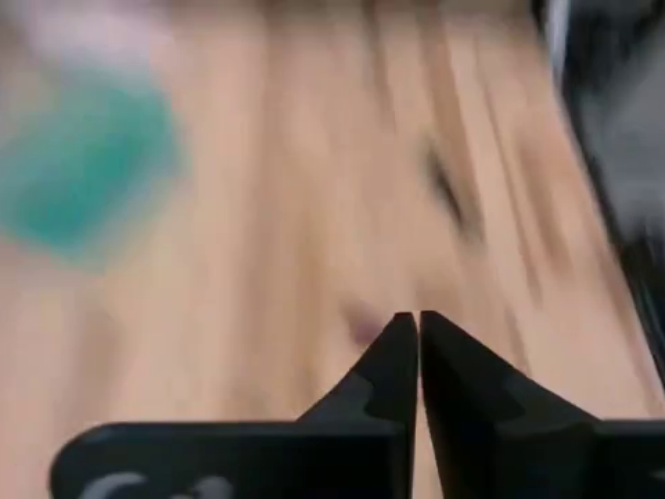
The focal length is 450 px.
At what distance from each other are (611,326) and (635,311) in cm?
3.6

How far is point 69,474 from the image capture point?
38mm

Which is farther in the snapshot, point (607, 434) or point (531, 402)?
point (531, 402)

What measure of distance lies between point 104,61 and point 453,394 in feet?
2.000

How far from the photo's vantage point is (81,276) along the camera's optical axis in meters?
0.427

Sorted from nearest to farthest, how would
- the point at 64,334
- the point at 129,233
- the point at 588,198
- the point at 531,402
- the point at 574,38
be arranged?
the point at 531,402, the point at 64,334, the point at 129,233, the point at 588,198, the point at 574,38

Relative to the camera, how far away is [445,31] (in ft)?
2.060

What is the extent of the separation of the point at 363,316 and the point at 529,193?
247mm

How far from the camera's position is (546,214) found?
0.483m

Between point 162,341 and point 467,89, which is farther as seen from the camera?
point 467,89

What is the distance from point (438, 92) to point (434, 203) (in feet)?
0.572

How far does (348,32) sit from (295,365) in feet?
1.496

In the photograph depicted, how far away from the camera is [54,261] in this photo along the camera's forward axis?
17.05 inches

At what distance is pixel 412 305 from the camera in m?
0.426

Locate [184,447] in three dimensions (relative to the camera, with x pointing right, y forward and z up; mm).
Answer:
(-11, 36, -16)

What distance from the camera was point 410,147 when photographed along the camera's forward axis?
1.707ft

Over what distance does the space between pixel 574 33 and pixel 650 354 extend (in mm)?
541

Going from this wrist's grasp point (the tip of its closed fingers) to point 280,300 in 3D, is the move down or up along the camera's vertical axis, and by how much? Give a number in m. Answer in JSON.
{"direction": "down", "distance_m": 0.027}

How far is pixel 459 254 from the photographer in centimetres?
45.4

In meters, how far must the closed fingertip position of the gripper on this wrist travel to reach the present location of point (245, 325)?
0.321

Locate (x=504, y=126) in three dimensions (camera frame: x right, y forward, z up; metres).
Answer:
(0.217, 0.545, 0.154)

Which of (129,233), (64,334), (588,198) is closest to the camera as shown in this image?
(64,334)

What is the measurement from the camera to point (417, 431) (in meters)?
0.370

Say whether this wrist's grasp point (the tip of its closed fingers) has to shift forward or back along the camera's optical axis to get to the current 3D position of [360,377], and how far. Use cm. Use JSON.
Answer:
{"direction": "back", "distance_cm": 3.7}

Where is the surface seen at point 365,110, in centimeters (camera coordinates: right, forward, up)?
(4.1, 54.5, 16.9)

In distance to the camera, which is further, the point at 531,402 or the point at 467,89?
the point at 467,89

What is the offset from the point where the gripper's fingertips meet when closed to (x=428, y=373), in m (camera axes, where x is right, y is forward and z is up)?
(-0.001, -0.019, -0.005)
